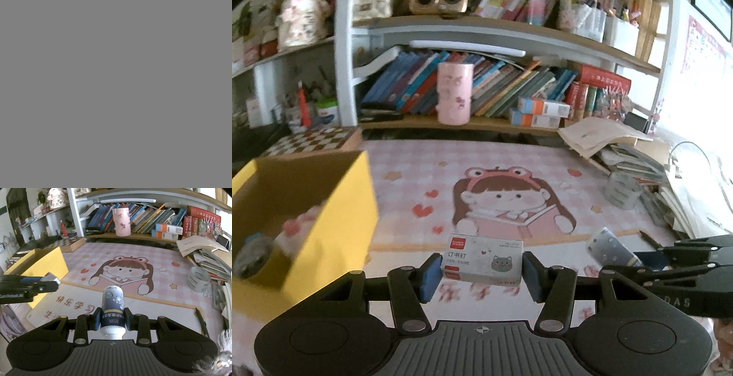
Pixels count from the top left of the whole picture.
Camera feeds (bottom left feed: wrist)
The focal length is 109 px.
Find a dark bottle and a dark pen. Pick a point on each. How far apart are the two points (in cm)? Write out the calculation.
Dark bottle: at (113, 307), depth ≈ 11.8 cm
Dark pen: at (201, 320), depth ≈ 18.0 cm
Difference in the image plane ≈ 22.1 cm
Depth difference = 18.0 - 11.8 = 6.2 cm
Straight-line distance = sqrt(difference in the image plane^2 + depth difference^2) = sqrt(22.1^2 + 6.2^2) = 23.0 cm
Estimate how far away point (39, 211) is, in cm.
86.7
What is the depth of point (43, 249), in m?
0.391
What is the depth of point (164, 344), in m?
0.049
